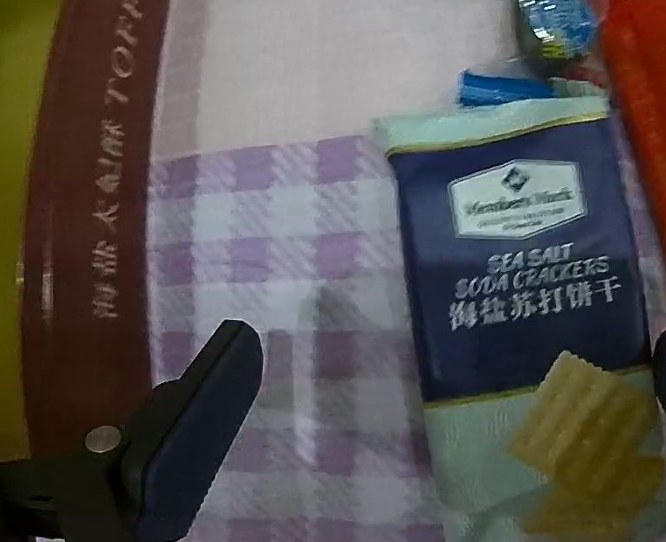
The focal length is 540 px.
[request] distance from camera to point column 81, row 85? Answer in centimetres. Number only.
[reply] 12.6
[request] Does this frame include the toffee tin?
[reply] Yes.
